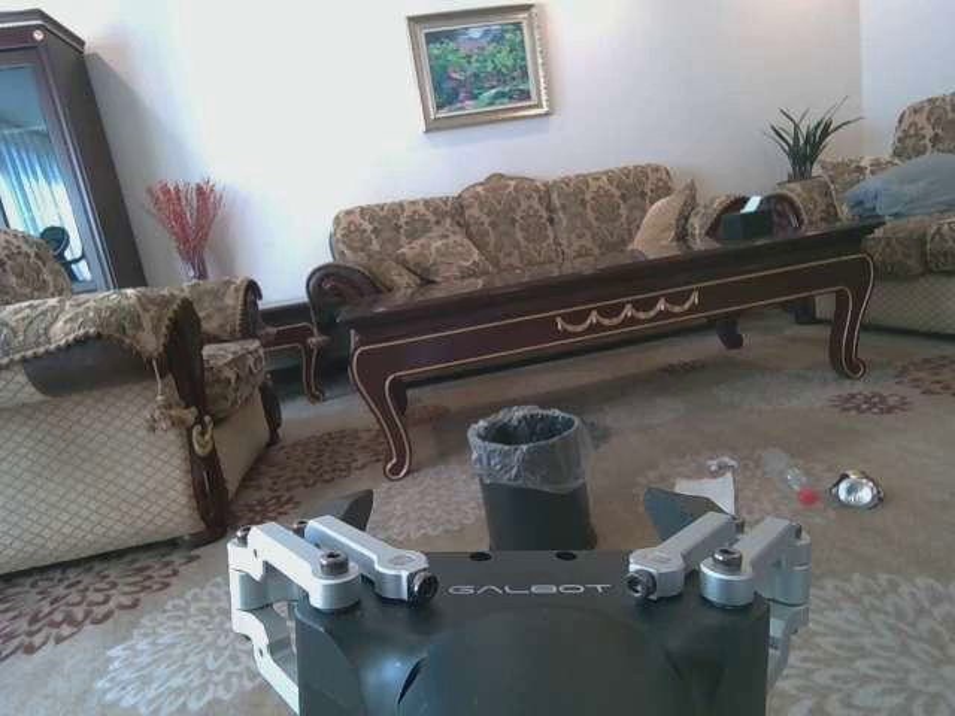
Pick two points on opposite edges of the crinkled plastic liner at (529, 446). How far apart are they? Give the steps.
Real size ≈ 23.1 cm
Endpoints: (469, 438), (587, 455)
Size in pixels = √((587 - 469)² + (455 - 438)²) = 119 px
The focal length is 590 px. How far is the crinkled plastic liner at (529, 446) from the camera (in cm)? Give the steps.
Distance = focal length · real size / size in pixels = 590 · 23.1 / 119 = 114.5 cm
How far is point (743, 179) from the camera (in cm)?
388.5
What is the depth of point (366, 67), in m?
3.43
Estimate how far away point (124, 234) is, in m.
3.25
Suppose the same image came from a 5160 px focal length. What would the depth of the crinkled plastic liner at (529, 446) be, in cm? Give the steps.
Distance = focal length · real size / size in pixels = 5160 · 23.1 / 119 = 1001.6 cm
